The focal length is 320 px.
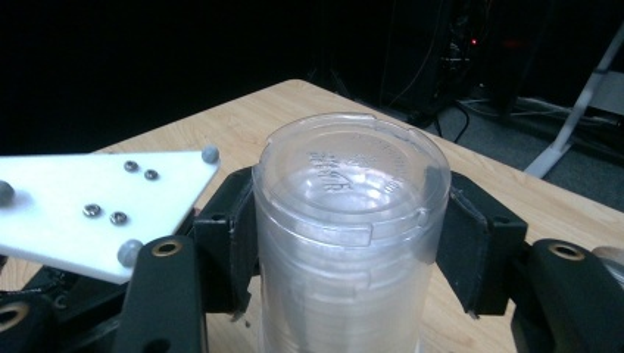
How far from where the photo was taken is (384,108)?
5.129ft

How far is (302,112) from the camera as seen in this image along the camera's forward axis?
1.743 feet

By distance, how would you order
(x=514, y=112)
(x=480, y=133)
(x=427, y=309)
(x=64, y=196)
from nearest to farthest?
(x=64, y=196) < (x=427, y=309) < (x=480, y=133) < (x=514, y=112)

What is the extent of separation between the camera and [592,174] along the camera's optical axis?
4.499 feet

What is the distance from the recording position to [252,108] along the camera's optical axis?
545 mm

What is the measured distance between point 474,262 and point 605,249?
344mm

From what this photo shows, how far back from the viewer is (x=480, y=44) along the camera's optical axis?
179.2 cm

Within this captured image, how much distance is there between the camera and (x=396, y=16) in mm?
1293

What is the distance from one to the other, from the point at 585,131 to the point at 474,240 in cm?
201.5

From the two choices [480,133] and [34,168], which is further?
[480,133]

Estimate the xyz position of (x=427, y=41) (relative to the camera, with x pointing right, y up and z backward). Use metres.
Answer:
(0.482, 0.558, -1.323)

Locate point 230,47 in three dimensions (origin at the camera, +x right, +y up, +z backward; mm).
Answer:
(-291, 461, -1147)

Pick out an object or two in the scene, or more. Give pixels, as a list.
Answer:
- top cup (353,177)

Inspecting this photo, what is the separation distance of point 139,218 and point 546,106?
218.0cm

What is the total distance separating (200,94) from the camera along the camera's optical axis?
1.141m

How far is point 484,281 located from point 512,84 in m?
1.683

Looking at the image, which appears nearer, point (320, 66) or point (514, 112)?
point (320, 66)

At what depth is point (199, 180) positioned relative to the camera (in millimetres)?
116
